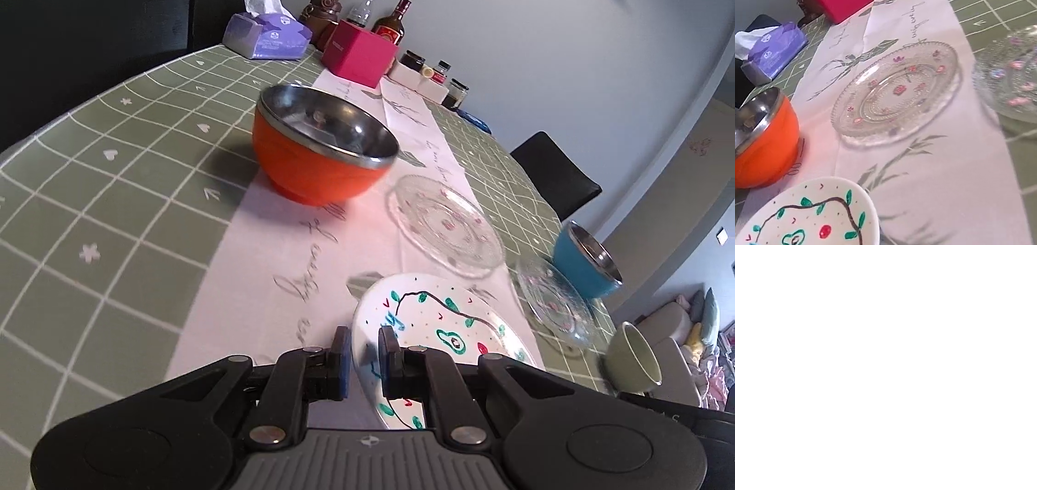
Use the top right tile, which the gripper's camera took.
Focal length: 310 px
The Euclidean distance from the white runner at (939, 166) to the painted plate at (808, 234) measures 10.6 centimetres.
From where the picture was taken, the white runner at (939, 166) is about 23.1 centimetres away.
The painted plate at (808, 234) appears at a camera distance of 18.6 centimetres.
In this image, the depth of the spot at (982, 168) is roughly 20.9 centimetres.
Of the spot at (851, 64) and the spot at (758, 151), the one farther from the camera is the spot at (851, 64).
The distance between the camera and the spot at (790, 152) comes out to 34.1 centimetres.
